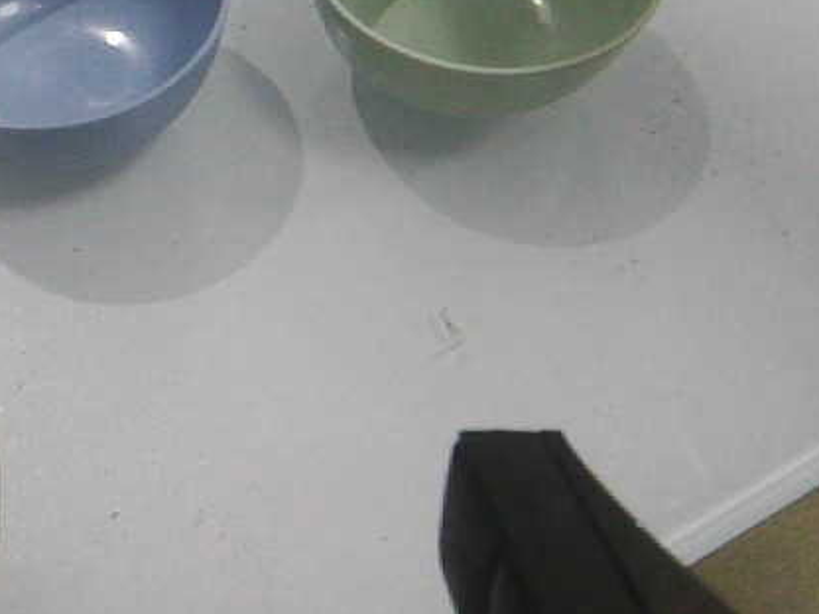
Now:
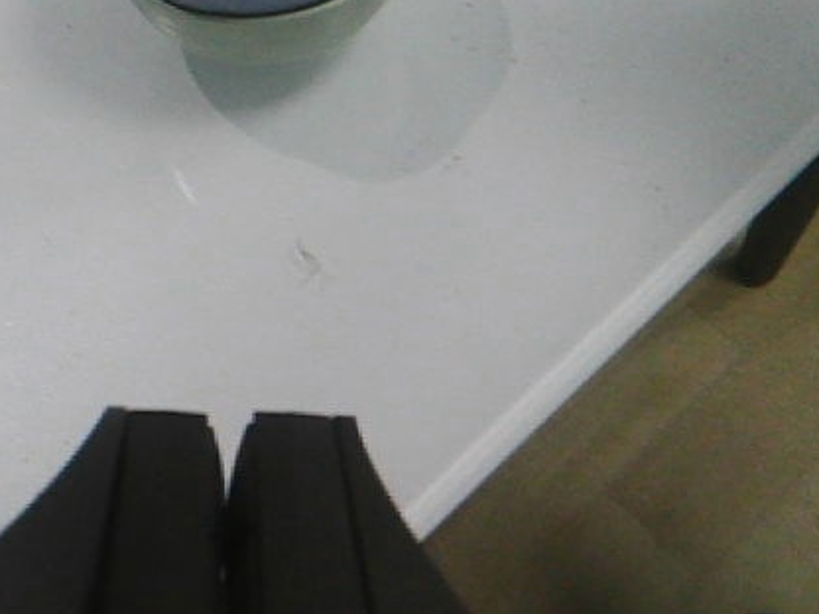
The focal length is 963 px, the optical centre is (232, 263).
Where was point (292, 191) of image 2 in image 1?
[443, 254]
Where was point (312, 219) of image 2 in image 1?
[460, 289]
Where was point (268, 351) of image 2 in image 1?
[386, 422]
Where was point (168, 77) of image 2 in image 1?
[332, 99]
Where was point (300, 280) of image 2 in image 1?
[435, 353]
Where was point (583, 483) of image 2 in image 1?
hidden
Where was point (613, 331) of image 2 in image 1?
[778, 500]
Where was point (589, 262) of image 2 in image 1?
[764, 415]
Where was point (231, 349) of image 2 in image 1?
[345, 409]
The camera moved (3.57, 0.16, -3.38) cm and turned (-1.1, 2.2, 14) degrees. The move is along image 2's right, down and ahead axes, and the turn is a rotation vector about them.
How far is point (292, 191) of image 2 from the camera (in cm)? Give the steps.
Match in image 1: (443, 254)
Lens distortion: small
Corrected for the turn = (443, 254) rotated by (1.1, -2.2, -14) degrees = (394, 190)
Disparity in x = 394 - 292 = 102 px
Pixels from centre = 394 - 232 = 162 px
Depth = (focal length × move right - pixels from centre × move ahead) / disparity = (963 × 3.57 - 162 × (-3.38)) / 102 = (3437.91 - (-547.56)) / 102 = 3985.47 / 102 = 39.1 cm
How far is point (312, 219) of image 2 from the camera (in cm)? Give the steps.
Match in image 1: (460, 289)
Lens distortion: small
Corrected for the turn = (460, 289) rotated by (1.1, -2.2, -14) degrees = (419, 220)
Disparity in x = 419 - 312 = 107 px
Pixels from centre = 419 - 232 = 187 px
Depth = (focal length × move right - pixels from centre × move ahead) / disparity = (963 × 3.57 - 187 × (-3.38)) / 107 = (3437.91 - (-632.06)) / 107 = 4069.97 / 107 = 38.0 cm
